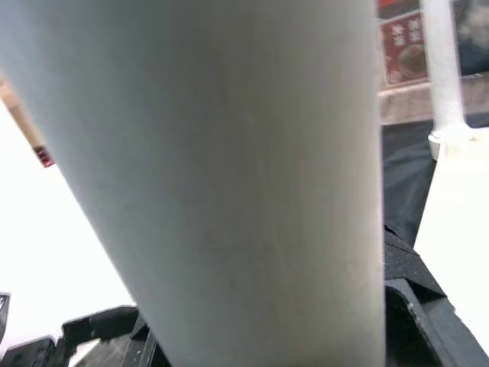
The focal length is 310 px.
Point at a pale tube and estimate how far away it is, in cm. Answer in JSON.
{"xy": [229, 167], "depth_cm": 4.5}
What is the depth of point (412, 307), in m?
0.063
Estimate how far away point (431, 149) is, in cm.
47.9
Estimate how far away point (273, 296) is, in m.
0.055
